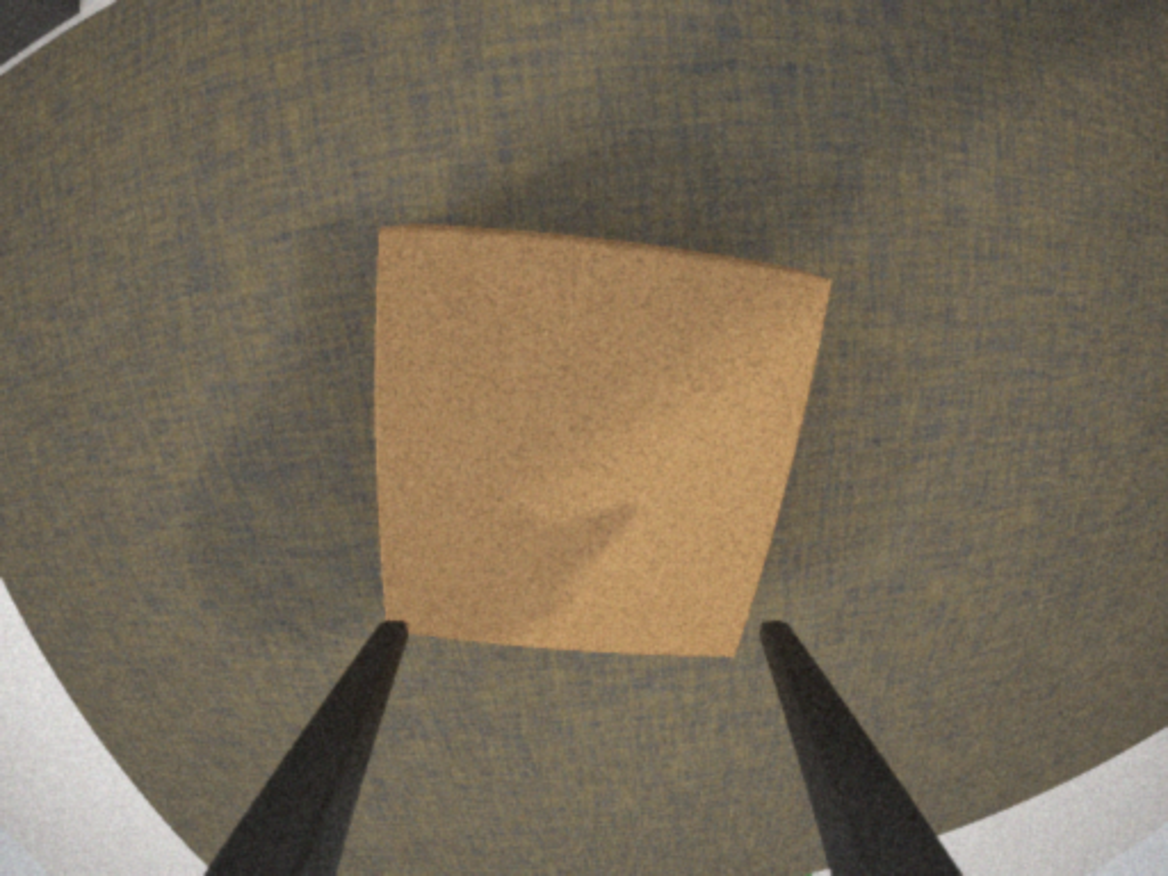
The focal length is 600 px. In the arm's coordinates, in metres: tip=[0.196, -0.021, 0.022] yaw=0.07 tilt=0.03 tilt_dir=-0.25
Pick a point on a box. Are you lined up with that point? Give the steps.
Box: at (582, 436)
Spot straight below the gripper: (578, 474)
Error right in the image ≈ 0.001 m
Error up in the image ≈ 0.011 m
Image right, in the arm's axes = (cos(yaw), sin(yaw)) = (cos(0.07), sin(0.07)) = (0.998, 0.070)
Image up, in the arm's axes = (-sin(yaw), cos(yaw)) = (-0.070, 0.998)
Move = error right × image right + error up × image up = 0.001 × (0.998, 0.070) + 0.011 × (-0.070, 0.998) = (0.000, 0.011) m
Target = tip + move = (0.196, -0.021) + (0.000, 0.011) = (0.196, -0.010) m
Length of the move = √(0.000² + 0.011²) = 0.011 m
Lined up (within 0.02 m)? 0.011 < 0.02, so yes
